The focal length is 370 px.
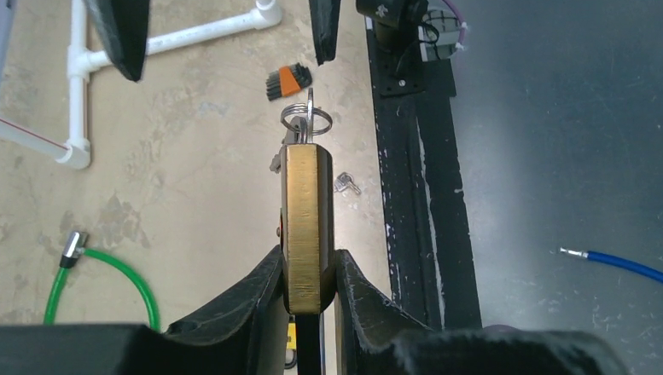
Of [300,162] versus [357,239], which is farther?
[357,239]

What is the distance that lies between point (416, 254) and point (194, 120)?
0.42 m

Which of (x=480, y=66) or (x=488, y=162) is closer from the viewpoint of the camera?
(x=488, y=162)

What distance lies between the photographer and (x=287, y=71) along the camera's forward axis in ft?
1.97

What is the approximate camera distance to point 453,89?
55.2 cm

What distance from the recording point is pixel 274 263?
117 mm

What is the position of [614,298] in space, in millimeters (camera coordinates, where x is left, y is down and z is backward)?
(-351, 138, -445)

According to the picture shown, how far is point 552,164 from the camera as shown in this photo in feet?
1.64

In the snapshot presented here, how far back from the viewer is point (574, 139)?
50.5cm

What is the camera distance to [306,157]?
97mm

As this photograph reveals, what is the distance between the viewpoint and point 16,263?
23.31 inches

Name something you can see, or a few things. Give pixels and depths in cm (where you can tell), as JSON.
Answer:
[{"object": "brass padlock", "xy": [306, 218], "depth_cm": 9.7}, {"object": "key ring", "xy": [310, 114]}]

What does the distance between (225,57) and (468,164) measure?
44.2cm

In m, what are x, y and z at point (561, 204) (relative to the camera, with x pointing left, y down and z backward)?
(-0.307, 0.022, -0.485)

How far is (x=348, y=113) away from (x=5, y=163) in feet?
2.03

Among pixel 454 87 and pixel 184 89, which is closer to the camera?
pixel 454 87

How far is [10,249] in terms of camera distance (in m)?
0.60

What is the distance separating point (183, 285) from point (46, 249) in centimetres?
25.4
